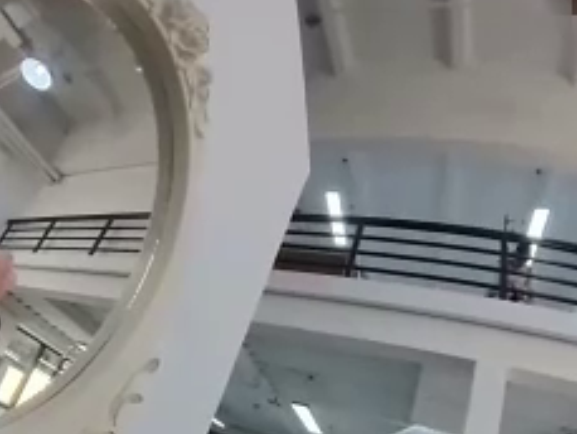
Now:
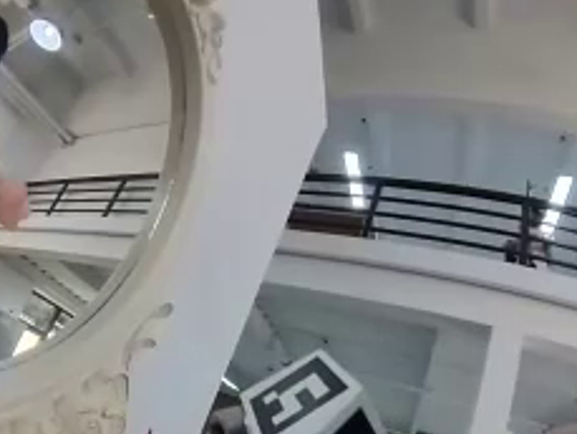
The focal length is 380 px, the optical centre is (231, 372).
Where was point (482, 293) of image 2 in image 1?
[465, 328]
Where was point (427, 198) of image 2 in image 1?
[408, 236]
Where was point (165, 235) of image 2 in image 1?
[152, 289]
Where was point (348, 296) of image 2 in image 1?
[333, 334]
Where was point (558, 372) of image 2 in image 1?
[542, 402]
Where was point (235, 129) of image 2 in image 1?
[222, 182]
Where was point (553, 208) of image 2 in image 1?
[531, 241]
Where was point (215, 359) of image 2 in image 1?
[204, 409]
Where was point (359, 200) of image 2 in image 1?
[341, 239]
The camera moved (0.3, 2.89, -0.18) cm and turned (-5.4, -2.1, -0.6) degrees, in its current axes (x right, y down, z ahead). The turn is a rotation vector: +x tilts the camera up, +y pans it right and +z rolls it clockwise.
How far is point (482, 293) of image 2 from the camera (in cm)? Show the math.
In image 1: (465, 328)
Lens distortion: too large to triangulate
Depth ≈ 240.1 cm
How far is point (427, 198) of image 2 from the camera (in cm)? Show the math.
In image 1: (408, 236)
Lens distortion: too large to triangulate
Depth ≈ 320.6 cm
